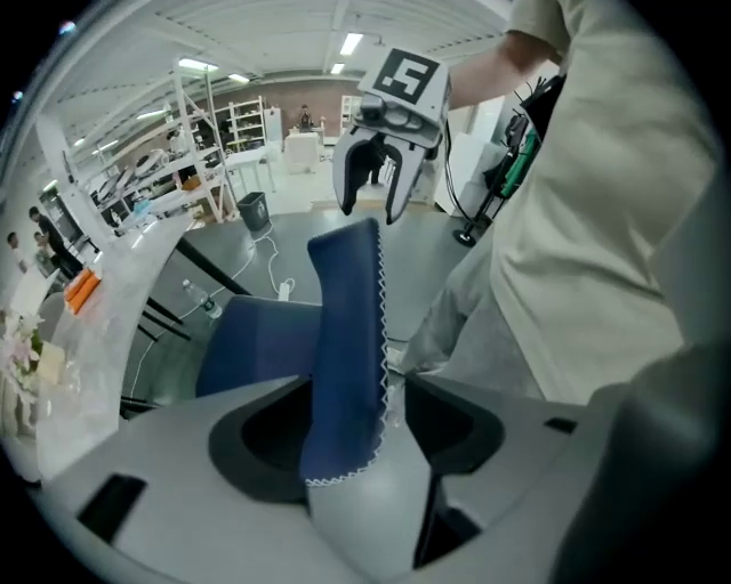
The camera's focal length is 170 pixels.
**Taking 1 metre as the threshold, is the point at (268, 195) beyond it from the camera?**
Yes.

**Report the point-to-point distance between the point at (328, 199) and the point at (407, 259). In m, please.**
About 1.89 metres.

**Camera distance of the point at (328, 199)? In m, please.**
About 2.54 metres.

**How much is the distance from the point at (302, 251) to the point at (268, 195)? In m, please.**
About 2.26 metres.

